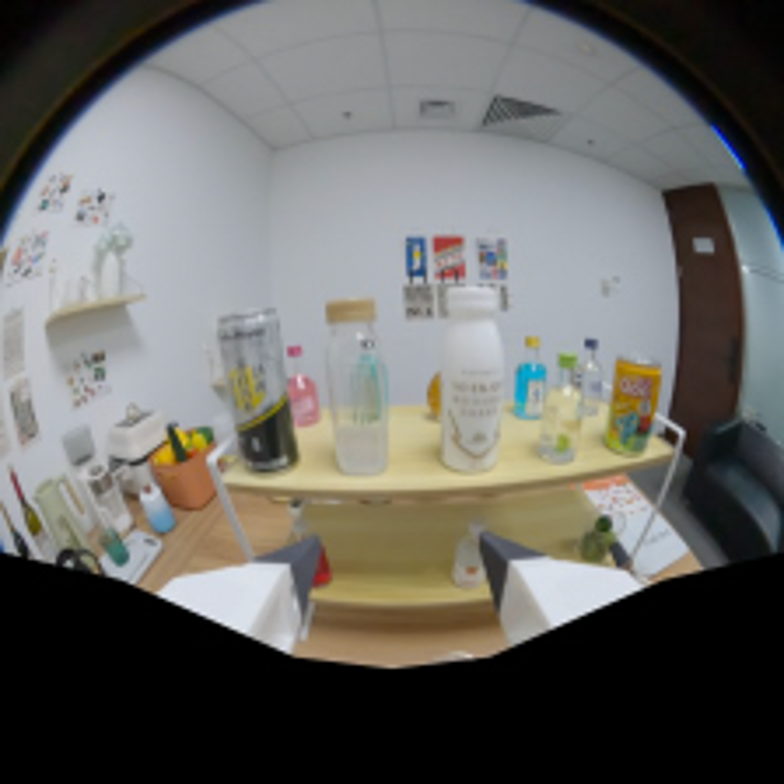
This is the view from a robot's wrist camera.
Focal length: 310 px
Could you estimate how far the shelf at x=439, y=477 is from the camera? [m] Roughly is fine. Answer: I'd say 0.24 metres.
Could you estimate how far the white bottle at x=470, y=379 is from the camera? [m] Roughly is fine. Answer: I'd say 0.22 metres.
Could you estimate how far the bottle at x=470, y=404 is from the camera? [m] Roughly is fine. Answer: I'd say 0.23 metres.
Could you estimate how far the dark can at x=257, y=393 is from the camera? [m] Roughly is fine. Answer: I'd say 0.23 metres.
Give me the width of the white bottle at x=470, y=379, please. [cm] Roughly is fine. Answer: I'd estimate 5 centimetres.
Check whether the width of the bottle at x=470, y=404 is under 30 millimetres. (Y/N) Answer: N
